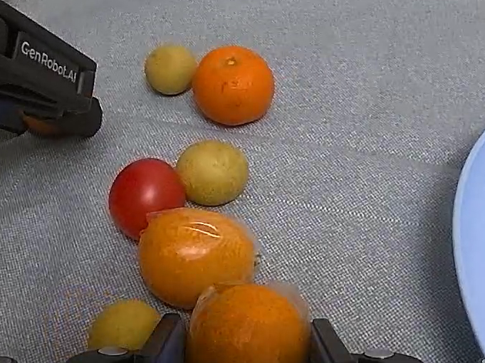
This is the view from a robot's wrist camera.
- If a pan meant to centre the grey woven cloth at (x=397, y=53) went the wrong way, which edge of the view would the grey woven cloth at (x=397, y=53) drift toward, right or left?
Options: right | left
- right
- For someone behind the camera facing the same way, is the grey woven cloth at (x=397, y=53) on their right-hand side?
Options: no | yes
- yes
